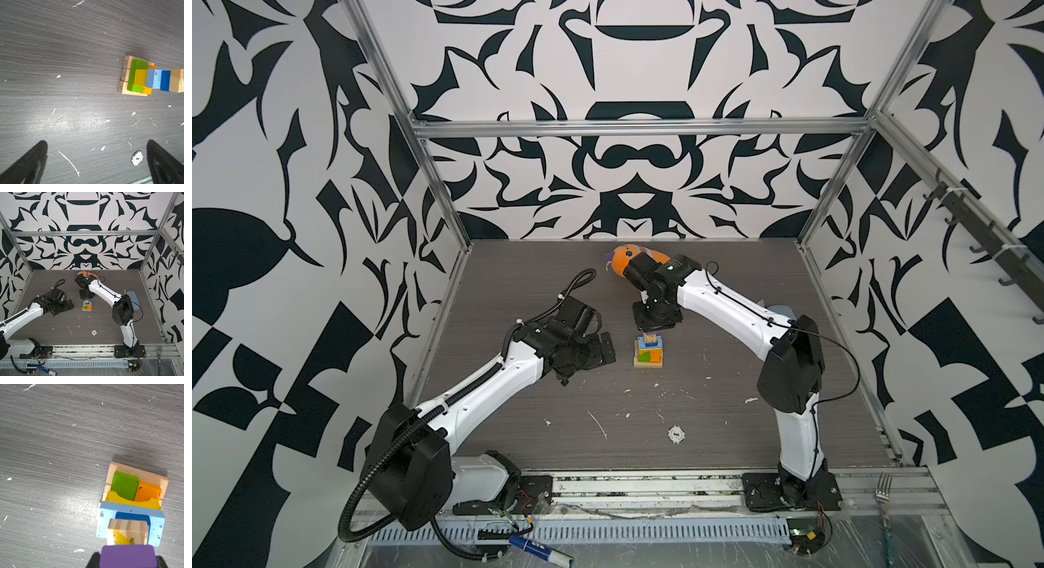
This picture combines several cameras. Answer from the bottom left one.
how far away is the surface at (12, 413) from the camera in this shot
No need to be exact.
~22 cm
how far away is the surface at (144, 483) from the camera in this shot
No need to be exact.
~18 cm
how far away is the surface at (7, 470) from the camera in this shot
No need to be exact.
~25 cm
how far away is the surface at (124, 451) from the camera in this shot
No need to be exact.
~20 cm
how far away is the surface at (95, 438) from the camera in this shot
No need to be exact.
~20 cm
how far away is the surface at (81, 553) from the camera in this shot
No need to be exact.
~25 cm
